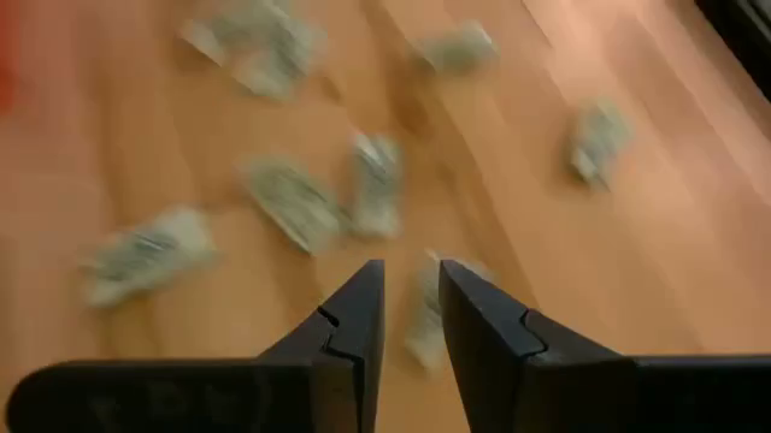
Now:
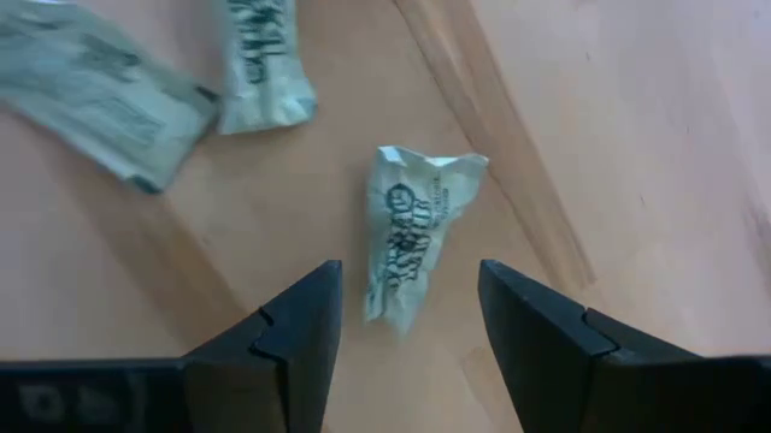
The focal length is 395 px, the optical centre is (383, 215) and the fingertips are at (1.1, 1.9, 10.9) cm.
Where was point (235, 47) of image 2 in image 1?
[364, 193]
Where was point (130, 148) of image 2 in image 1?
[304, 231]
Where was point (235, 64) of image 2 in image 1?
[362, 200]
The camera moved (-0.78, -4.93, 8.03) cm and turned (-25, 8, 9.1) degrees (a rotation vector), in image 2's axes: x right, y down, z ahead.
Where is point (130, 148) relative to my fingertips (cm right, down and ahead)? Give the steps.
In image 1: (304, 231)
Lens distortion: small
Without the rotation = (304, 231) rotated by (25, -8, -9.1) degrees = (225, 67)
Parallax in x = 225 - 130 = 95 px
Pixels from centre = 225 - 383 = -158 px
Depth = (focal length * move right - pixels from centre * move ahead) / parallax = (395 * (-0.78) - (-158) * 8.03) / 95 = (-308.1 - (-1268.74)) / 95 = 960.64 / 95 = 10.1 cm
Right of the camera = (x - centre x) * depth / focal length = (130 - 383) * 10.1 / 395 = -6.5 cm
Down from the camera = (y - centre y) * depth / focal length = (148 - 215) * 10.1 / 395 = -1.7 cm
Offset = (right, down, depth) - fingertips = (-6.5, -1.7, 10.1) - (1.1, 1.9, 10.9) = (-7.6, -3.6, -0.8) cm
If I closed now, would that point be between the fingertips? no
